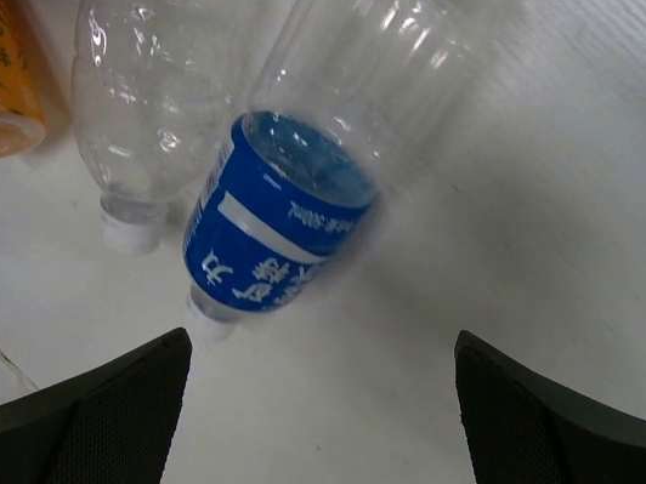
which way does the label need to move to get to the bottle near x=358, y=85? left or right?
right
Would 0.18 m of travel straight ahead put the fingertips short of the bottle? (yes/no)
no
To get the label to the bottle, which way does it have to go in the frame: down or up?
up
